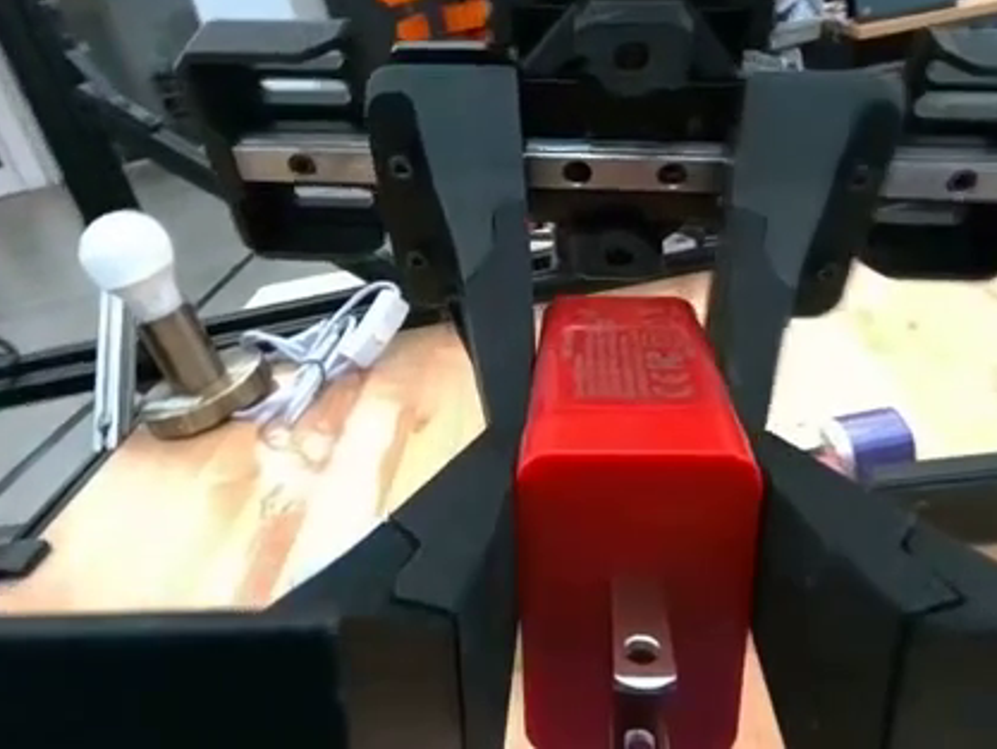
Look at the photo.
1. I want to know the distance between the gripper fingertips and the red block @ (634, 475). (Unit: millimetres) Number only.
26
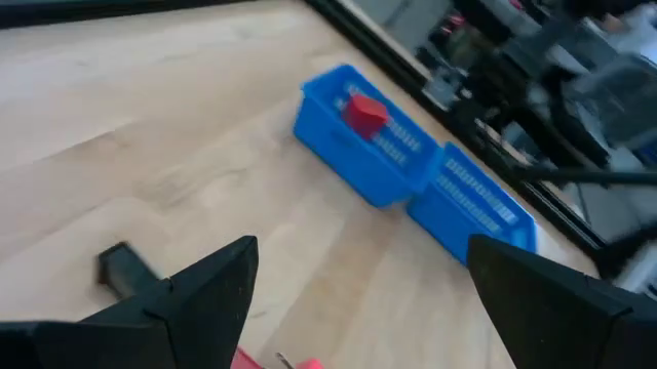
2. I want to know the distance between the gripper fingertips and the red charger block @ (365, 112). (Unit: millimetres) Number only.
256
